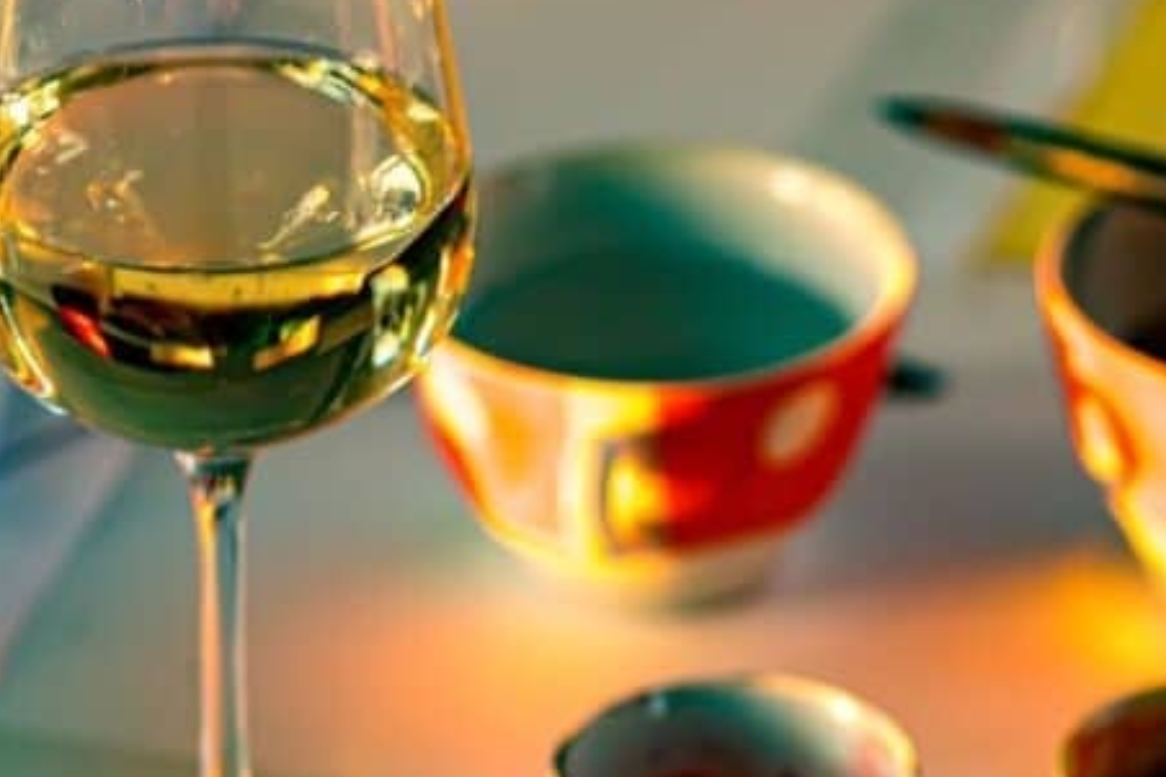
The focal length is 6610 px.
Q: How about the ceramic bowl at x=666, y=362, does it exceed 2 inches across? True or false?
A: true
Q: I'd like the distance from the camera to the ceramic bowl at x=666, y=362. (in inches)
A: It's 41.5 inches away.
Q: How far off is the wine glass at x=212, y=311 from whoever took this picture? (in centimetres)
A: The wine glass at x=212, y=311 sits about 89.0 centimetres away.
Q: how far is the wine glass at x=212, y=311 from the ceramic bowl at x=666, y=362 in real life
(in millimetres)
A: About 172 millimetres, straight-line.
